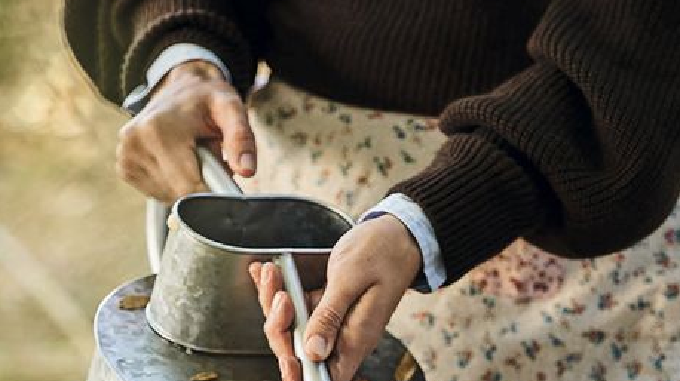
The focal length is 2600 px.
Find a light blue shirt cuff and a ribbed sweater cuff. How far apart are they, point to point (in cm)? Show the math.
Light blue shirt cuff: pixel (165, 67), depth ≈ 201.9 cm
Ribbed sweater cuff: pixel (475, 200), depth ≈ 181.9 cm
Offset across the image ≈ 26.7 cm
Depth offset = 201.9 − 181.9 = 20.0 cm
Distance = √(offset across the image² + depth offset²) = √(26.7² + 20.0²) = 33.4 cm
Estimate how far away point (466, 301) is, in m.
2.071
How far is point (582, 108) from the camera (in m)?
1.868
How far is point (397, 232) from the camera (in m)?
1.781
